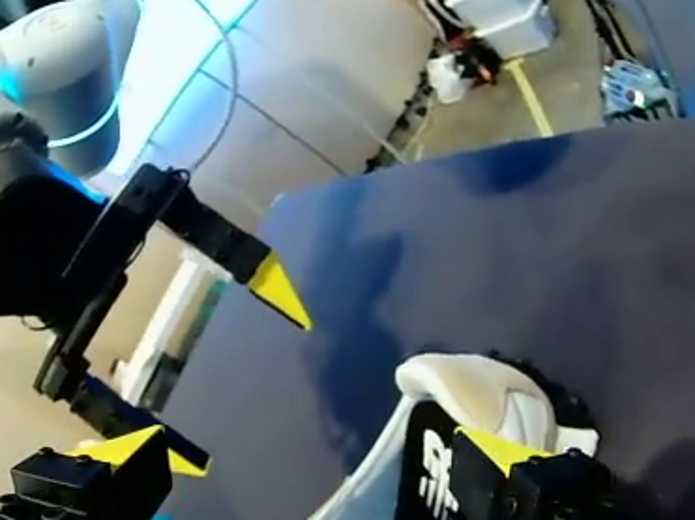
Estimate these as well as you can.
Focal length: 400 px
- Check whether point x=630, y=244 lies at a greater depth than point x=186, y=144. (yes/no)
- No
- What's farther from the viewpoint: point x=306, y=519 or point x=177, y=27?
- Point x=177, y=27 is the farther one.
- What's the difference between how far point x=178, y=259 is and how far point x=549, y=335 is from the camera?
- Looks like 1741 mm.
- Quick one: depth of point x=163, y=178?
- Around 169 mm.
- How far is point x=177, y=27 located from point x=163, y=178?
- Around 1721 mm.
